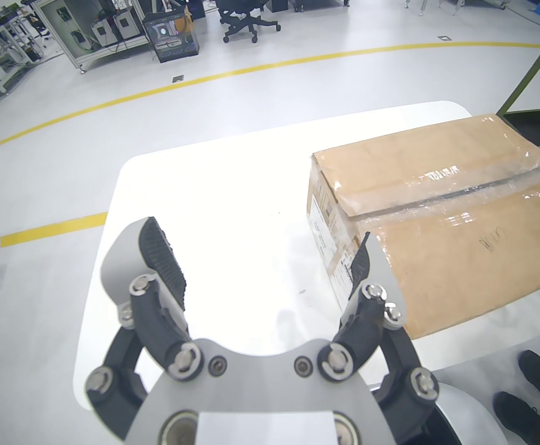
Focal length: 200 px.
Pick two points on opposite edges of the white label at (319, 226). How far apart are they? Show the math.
Actual size: about 10.1 cm
Opposite edges: (311, 204), (331, 258)
Size in pixels = sqrt((331 - 311)^2 + (258 - 204)^2) = 58 px
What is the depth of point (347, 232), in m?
0.23
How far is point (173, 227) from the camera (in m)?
0.45
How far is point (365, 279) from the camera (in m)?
0.09
